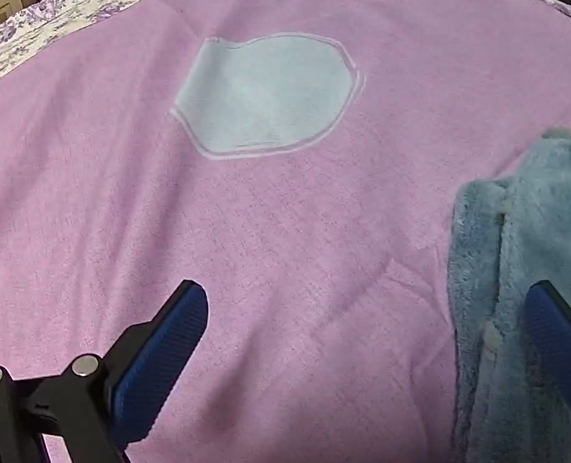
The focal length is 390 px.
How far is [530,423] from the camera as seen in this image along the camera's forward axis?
96mm

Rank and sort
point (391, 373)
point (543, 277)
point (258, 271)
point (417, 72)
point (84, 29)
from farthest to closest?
point (84, 29), point (417, 72), point (258, 271), point (391, 373), point (543, 277)

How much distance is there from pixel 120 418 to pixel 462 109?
0.269 meters

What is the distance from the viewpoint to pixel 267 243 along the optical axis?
0.192 meters

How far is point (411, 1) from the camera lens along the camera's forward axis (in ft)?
1.125

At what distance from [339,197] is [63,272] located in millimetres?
165

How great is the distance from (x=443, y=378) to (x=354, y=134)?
160 millimetres

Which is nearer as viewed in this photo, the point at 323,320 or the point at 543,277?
the point at 543,277

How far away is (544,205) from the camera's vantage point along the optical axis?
129 millimetres

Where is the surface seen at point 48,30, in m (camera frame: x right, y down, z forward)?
(-0.386, -0.281, 0.452)

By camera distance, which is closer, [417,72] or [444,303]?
[444,303]

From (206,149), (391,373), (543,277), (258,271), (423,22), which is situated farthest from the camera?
(423,22)

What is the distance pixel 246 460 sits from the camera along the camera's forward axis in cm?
13.0

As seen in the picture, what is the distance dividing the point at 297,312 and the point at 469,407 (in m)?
0.082

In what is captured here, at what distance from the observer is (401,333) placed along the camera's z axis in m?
0.154

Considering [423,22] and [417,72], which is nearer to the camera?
[417,72]

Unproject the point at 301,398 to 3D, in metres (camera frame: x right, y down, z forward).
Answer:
(0.004, 0.066, 0.143)

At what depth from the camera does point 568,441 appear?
0.285 ft

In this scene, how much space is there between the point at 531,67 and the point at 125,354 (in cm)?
35.8

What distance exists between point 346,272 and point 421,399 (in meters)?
0.068

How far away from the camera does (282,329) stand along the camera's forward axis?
0.163m

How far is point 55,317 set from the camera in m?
0.180

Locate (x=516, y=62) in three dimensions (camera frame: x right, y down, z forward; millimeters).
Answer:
(202, -148, 272)
